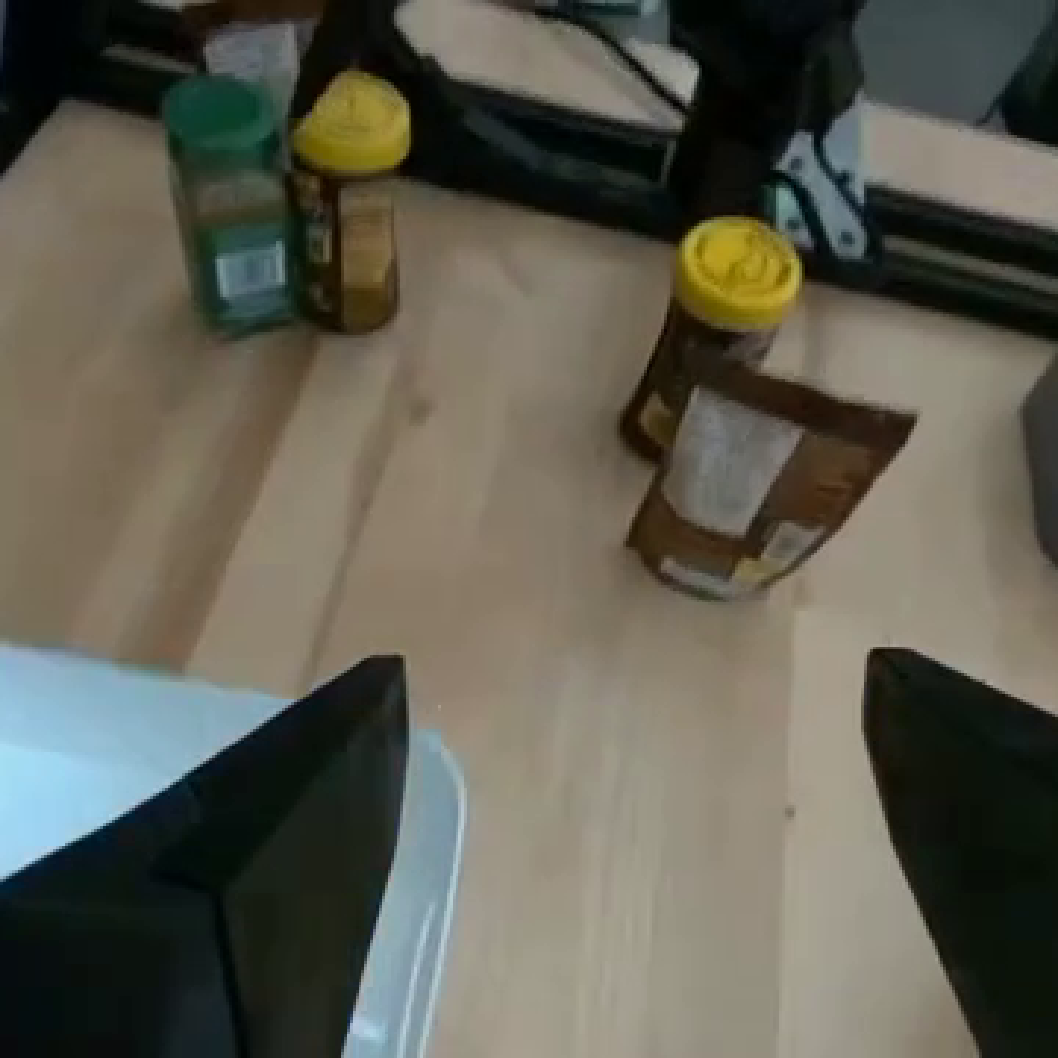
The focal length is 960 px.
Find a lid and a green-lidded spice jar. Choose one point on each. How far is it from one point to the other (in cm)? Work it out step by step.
Lid: pixel (354, 127), depth: about 36.9 cm
Green-lidded spice jar: pixel (218, 113), depth: about 36.0 cm
Difference in the image plane: about 5.0 cm
Depth difference = 36.9 - 36.0 = 0.9 cm
Total distance = sqrt(difference in the image plane^2 + depth difference^2) = sqrt(5.0^2 + 0.9^2) = 5.1 cm
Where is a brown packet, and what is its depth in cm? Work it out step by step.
Pixel: (780, 456)
Edge pixels: (672, 447), (844, 522)
Apparent span = sqrt((844 - 672)^2 + (522 - 447)^2) = 188 px
Physical span: about 7.1 cm
Depth = focal length * physical span / apparent span = 960 * 7.1 / 188 = 36.3 cm
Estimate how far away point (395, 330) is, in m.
0.459
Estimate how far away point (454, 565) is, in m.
0.397
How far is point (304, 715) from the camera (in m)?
0.088
